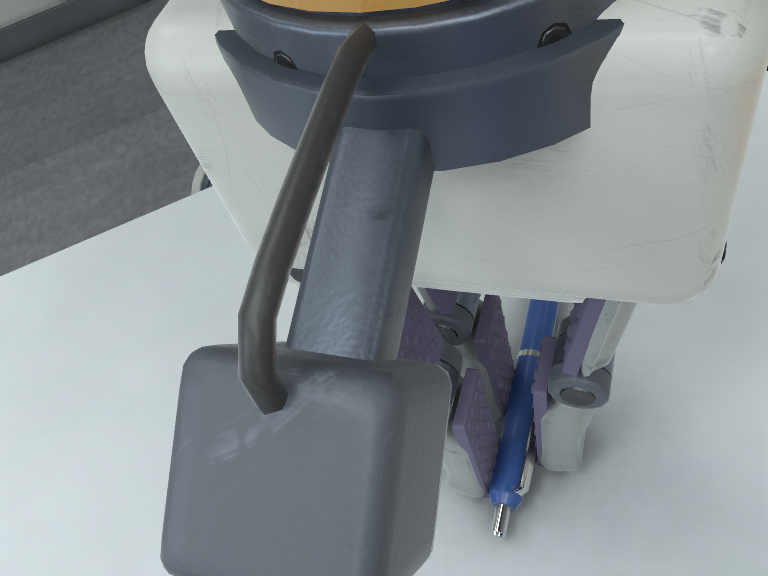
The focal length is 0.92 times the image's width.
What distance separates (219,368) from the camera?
69 mm

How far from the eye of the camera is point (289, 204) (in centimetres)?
6.5

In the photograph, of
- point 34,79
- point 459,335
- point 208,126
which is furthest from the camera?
point 34,79

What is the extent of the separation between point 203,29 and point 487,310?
123mm

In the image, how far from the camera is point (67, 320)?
301mm

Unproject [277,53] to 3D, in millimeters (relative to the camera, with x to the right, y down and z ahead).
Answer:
(-13, -29, 87)

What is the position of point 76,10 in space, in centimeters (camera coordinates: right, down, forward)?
(-83.7, -75.5, 193.7)

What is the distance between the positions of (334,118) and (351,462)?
33 mm

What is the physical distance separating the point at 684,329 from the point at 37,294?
10.41 inches

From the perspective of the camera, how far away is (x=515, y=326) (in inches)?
9.85

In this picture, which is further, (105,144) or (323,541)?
(105,144)

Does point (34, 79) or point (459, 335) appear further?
point (34, 79)

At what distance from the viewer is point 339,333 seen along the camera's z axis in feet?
0.255

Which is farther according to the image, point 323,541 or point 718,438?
point 718,438

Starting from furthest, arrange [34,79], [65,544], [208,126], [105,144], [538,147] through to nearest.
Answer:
[34,79] > [105,144] > [65,544] > [208,126] > [538,147]

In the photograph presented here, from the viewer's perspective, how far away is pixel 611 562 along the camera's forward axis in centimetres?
19.9

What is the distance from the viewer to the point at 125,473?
251mm

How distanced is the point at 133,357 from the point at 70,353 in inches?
1.18

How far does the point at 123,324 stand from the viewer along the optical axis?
292 mm

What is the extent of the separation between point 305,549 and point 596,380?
0.388 ft

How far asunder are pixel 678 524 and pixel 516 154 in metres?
0.157

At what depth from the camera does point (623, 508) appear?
20.7 cm

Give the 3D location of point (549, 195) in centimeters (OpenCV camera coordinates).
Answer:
(2.3, -1.3, 9.8)
